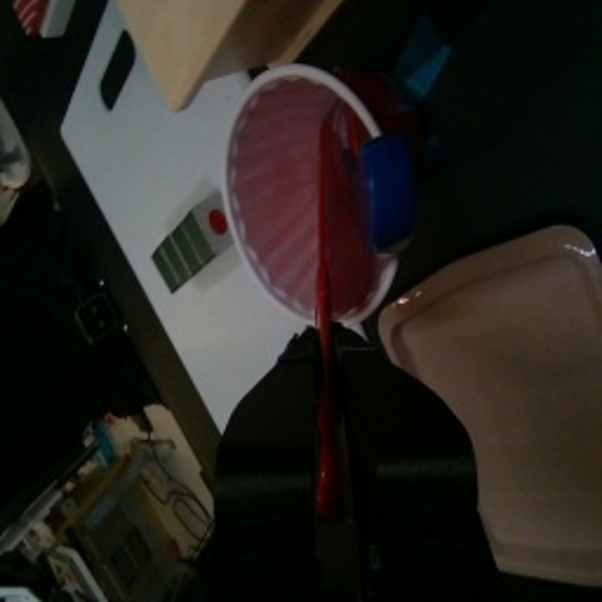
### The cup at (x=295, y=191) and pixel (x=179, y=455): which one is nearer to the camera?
The cup at (x=295, y=191).

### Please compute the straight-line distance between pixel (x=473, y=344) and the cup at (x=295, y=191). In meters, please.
Roughly 0.16 meters.

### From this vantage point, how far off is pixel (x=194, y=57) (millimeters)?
Roughly 181 millimeters.

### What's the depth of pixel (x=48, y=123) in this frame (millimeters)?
Roughly 473 millimeters.

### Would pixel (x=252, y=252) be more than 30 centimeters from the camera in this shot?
No.

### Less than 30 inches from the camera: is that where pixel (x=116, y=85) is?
Yes.

